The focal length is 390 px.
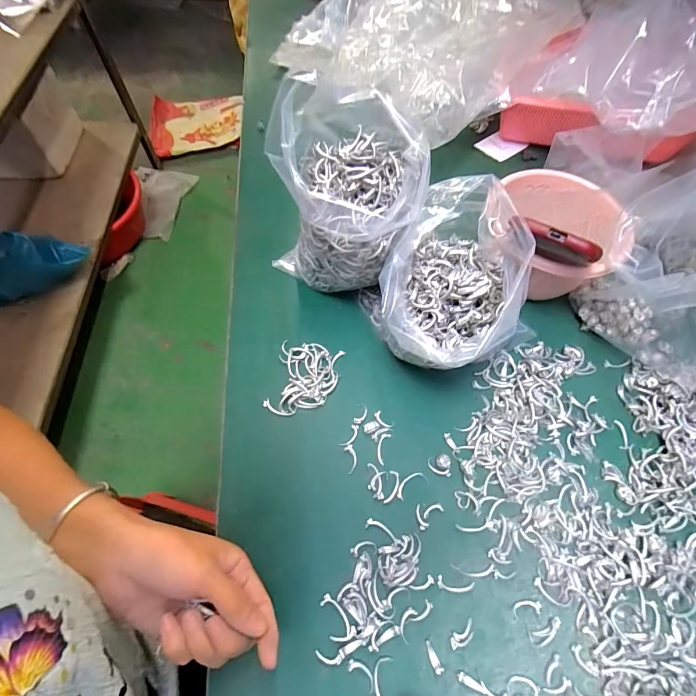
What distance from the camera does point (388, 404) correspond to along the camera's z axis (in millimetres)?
381

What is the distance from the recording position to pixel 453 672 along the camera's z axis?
0.28 meters

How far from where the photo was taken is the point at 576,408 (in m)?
0.38

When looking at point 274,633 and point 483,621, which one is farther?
point 483,621

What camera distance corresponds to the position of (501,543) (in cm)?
32.3

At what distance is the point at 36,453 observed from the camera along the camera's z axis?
297 mm

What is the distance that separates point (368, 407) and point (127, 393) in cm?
102.2

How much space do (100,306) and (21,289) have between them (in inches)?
11.06

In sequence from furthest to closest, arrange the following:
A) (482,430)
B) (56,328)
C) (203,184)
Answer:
(203,184)
(56,328)
(482,430)

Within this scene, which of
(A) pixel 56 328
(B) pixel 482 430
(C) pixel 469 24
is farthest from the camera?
(A) pixel 56 328

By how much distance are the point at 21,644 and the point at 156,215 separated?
4.856 feet

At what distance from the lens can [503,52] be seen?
0.49m

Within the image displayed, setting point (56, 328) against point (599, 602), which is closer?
point (599, 602)

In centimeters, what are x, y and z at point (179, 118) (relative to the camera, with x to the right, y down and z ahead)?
(-71.8, -97.9, 164.3)

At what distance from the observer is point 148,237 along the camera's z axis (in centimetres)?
136.7

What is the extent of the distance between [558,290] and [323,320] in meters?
0.27

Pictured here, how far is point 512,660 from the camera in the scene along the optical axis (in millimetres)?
287

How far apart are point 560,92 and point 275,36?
51.8 centimetres

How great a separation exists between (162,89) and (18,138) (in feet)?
2.92

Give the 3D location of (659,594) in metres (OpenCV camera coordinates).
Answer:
(0.249, 0.197, 0.308)

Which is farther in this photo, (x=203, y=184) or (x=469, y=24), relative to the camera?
(x=203, y=184)

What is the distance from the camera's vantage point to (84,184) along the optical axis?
1277 mm

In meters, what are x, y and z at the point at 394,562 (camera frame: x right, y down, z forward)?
(0.037, 0.173, 0.311)
